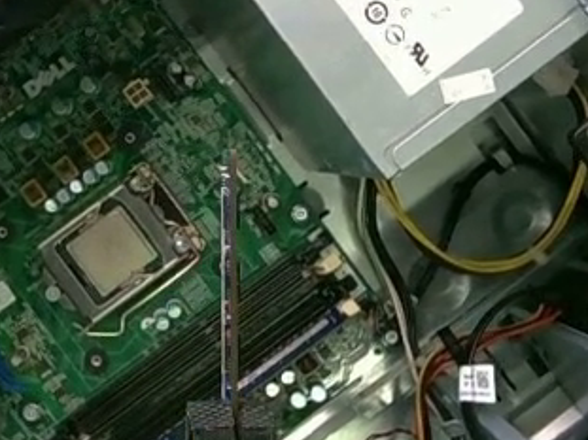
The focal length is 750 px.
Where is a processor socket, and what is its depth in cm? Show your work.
Pixel: (135, 240)
Edge pixels: (67, 294), (178, 206)
Span in pixels = sqrt((178 - 67)^2 + (294 - 206)^2) = 142 px
True span: about 6.6 cm
Depth = focal length * true span / span in pixels = 750 * 6.6 / 142 = 34.9 cm
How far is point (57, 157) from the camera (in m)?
0.354
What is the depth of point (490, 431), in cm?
26.9
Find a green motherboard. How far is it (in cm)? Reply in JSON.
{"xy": [21, 236], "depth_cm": 35.3}
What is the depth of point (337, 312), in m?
0.335
